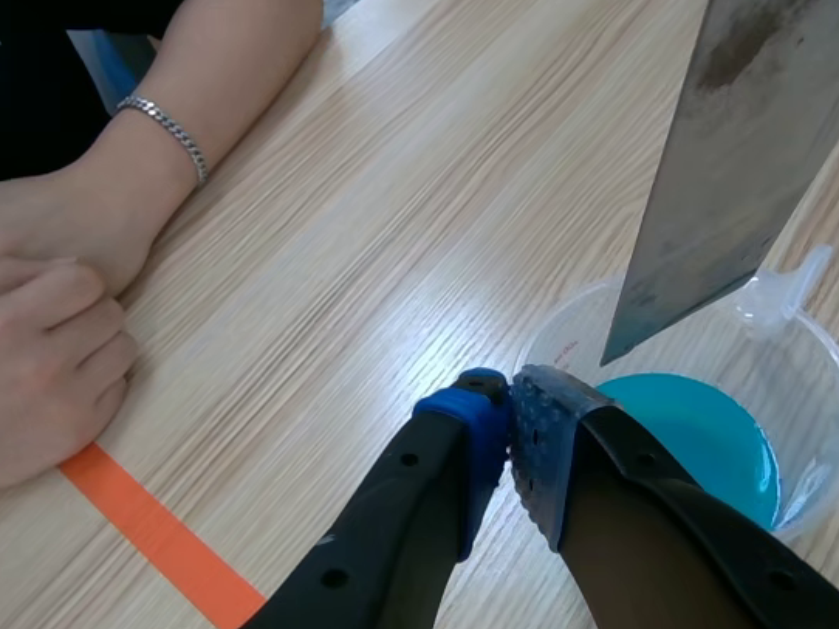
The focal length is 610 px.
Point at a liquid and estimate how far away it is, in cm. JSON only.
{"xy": [698, 423], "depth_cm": 23.1}
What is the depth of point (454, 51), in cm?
43.9
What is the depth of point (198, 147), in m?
0.384
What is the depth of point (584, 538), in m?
0.095
